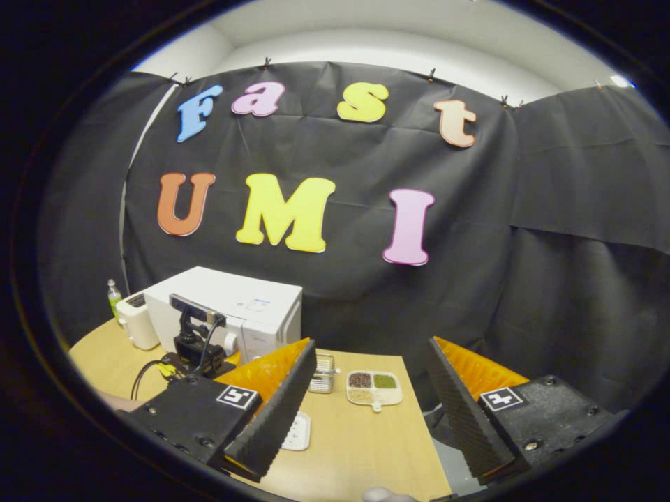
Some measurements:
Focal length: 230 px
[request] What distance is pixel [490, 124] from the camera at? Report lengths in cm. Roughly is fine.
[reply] Around 67 centimeters.
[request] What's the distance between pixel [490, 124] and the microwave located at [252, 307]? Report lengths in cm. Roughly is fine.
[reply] Around 122 centimeters.
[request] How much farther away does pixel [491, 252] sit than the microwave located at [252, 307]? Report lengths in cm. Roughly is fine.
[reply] Around 20 centimeters.
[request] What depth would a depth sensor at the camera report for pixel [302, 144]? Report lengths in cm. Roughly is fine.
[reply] Around 77 centimeters.
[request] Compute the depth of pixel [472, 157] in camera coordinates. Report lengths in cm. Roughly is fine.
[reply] Around 70 centimeters.
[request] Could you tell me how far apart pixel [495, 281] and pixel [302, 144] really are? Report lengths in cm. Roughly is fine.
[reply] Around 100 centimeters.
